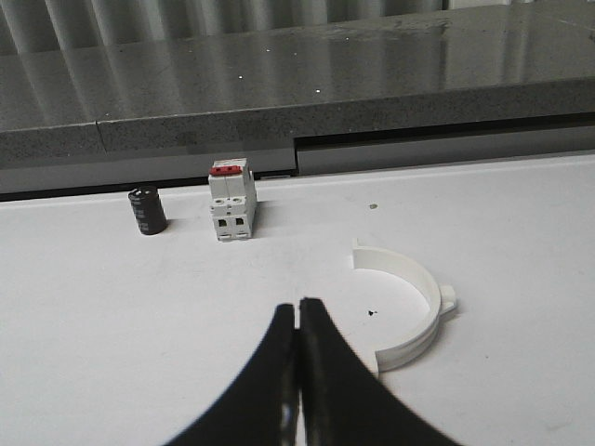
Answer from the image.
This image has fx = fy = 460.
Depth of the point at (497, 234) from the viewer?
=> I'd say 43.7 cm.
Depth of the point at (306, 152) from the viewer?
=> I'd say 58.4 cm.
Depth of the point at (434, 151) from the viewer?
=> I'd say 57.7 cm.
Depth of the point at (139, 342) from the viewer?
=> I'd say 36.2 cm.
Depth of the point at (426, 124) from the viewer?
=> I'd say 53.4 cm.
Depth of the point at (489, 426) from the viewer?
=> I'd say 27.2 cm.
